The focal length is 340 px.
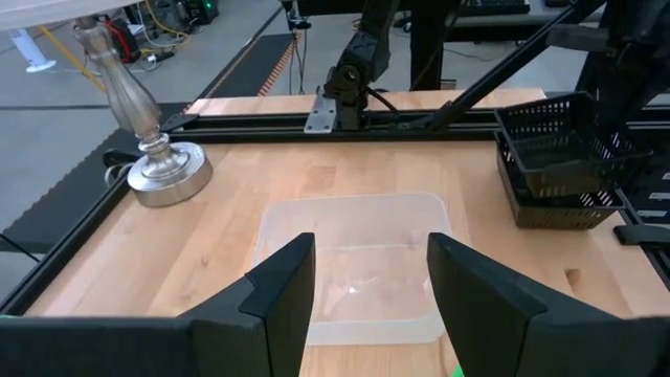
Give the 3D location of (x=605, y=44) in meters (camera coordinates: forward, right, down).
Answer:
(0.324, 0.258, -0.142)

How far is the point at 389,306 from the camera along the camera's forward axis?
367 millimetres

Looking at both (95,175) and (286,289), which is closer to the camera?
(286,289)

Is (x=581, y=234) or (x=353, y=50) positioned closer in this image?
(x=581, y=234)

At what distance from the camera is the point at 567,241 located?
1.312ft

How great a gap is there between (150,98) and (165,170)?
0.109 m

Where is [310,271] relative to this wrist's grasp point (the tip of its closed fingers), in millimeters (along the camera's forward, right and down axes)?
(-10, -18, 4)

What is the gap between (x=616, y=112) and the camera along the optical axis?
35.9cm

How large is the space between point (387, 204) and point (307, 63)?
284.1 cm

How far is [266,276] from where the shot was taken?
0.074 meters

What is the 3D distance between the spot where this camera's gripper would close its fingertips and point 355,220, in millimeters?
295

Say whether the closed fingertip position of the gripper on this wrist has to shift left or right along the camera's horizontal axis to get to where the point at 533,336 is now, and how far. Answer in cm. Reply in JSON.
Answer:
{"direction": "right", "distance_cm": 2.3}

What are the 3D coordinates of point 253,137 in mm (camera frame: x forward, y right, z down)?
(631, -156, -101)

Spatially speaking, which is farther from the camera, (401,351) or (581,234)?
(581,234)

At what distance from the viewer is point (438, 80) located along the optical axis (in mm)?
807

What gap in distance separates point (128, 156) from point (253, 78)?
8.416 ft

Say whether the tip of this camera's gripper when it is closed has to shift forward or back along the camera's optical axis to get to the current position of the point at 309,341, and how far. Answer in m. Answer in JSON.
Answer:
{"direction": "forward", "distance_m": 0.230}

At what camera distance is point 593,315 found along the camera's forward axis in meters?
0.058

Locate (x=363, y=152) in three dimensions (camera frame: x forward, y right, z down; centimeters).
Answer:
(58.0, 4.4, -6.7)

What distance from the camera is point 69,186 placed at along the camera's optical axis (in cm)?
205.7

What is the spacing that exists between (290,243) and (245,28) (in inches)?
182.52

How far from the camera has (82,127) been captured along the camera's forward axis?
2665 mm

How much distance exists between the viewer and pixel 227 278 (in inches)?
16.51

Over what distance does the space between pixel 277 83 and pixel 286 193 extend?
2514 mm

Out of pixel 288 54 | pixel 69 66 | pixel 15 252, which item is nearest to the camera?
pixel 15 252

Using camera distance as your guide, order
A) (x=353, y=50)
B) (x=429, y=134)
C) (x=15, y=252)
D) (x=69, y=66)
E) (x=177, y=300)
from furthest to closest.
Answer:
(x=69, y=66) > (x=15, y=252) > (x=429, y=134) > (x=353, y=50) > (x=177, y=300)

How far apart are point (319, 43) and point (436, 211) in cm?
325.3
